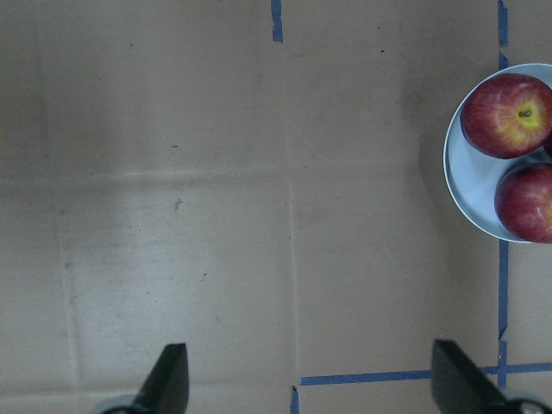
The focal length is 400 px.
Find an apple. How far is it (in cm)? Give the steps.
Location: (506, 112)
Opposite edges: (506, 73), (506, 158)
Apparent span = 158 - 73 = 85 px
Actual span ≈ 7.7 cm
Distance from the camera = focal length · actual span / apparent span = 400 · 7.7 / 85 = 36.2 cm
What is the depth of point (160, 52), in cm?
41.2
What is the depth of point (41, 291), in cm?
43.3
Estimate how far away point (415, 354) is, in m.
0.445
